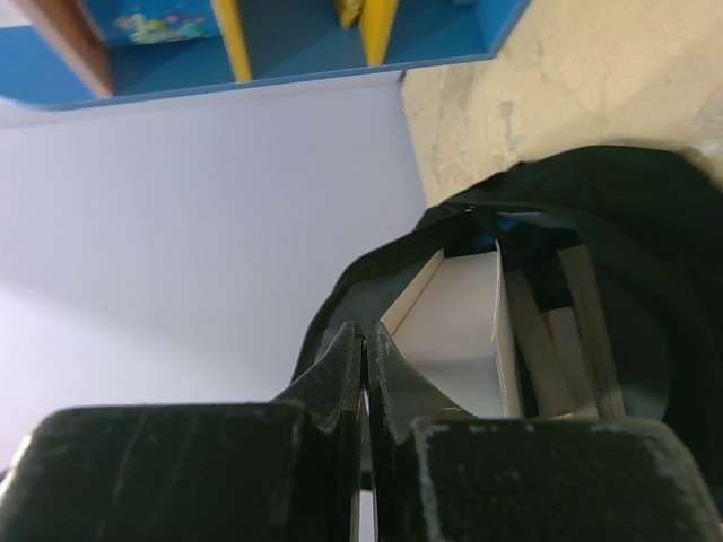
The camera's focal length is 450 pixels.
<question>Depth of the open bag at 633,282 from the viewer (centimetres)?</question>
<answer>The open bag at 633,282 sits about 27.5 cm away.</answer>
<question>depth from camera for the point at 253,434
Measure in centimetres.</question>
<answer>Around 3.3 cm.</answer>
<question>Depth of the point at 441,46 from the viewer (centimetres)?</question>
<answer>Maybe 46.6 cm.</answer>
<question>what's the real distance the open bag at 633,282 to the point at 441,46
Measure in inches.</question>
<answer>I'd say 12.8 in.</answer>
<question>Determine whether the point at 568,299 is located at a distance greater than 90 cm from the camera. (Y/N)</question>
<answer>N.</answer>
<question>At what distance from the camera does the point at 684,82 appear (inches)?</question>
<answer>Roughly 10.5 in.</answer>
